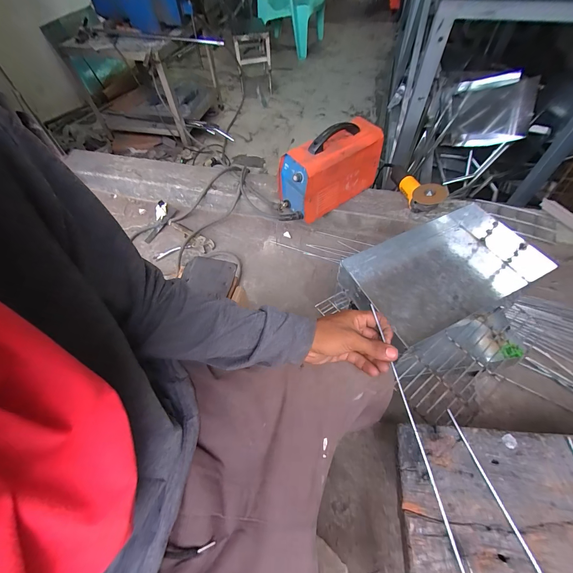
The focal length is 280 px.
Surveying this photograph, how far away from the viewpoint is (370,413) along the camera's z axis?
0.435 meters

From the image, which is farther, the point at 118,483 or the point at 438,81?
the point at 438,81

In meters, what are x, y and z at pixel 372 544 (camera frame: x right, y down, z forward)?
(0.186, 0.555, 0.607)

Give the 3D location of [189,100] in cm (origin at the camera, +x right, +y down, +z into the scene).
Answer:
(-64.0, -122.5, 185.7)

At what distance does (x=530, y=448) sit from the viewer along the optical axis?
347 millimetres

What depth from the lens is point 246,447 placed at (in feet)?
1.256

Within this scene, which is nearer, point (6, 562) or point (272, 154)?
point (6, 562)

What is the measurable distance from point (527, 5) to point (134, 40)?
1.686m

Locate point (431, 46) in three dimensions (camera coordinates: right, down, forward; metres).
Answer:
(0.436, -0.720, 0.847)

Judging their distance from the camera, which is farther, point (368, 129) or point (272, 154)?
point (272, 154)

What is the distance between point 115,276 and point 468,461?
0.451 meters

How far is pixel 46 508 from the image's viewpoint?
0.567 ft

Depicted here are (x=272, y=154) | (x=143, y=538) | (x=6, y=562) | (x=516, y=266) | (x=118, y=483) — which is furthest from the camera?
(x=272, y=154)

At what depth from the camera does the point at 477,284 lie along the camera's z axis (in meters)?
0.619

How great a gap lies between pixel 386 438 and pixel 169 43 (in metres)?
2.068

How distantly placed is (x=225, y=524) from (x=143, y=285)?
30.9 centimetres

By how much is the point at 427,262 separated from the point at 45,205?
0.678 metres

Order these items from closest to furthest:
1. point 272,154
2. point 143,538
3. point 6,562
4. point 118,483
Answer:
point 6,562, point 118,483, point 143,538, point 272,154

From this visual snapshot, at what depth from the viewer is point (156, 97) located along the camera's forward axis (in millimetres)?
1831

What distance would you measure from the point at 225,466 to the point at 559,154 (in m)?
1.444

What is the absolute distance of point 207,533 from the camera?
32.2 centimetres

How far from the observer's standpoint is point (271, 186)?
1085 mm

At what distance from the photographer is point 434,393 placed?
1.953 feet
